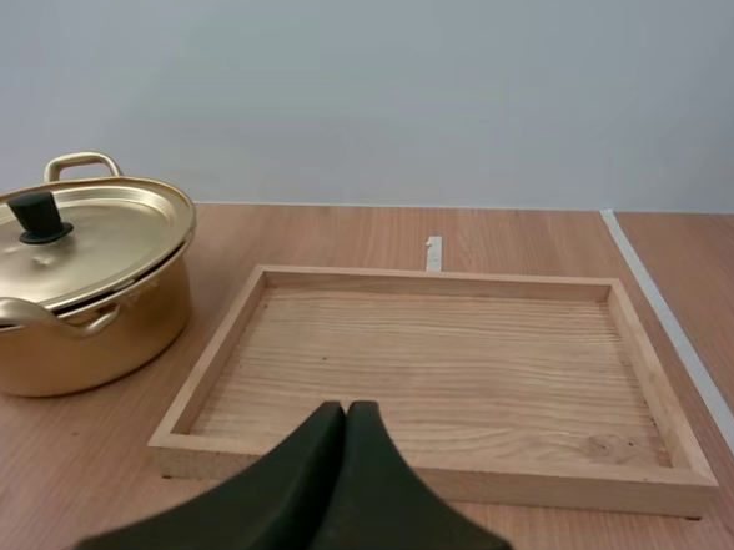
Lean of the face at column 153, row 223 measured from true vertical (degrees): 81
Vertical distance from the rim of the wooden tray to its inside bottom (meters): 0.015
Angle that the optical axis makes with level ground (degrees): 34
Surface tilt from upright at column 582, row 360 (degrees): 90
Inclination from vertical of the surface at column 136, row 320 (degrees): 13
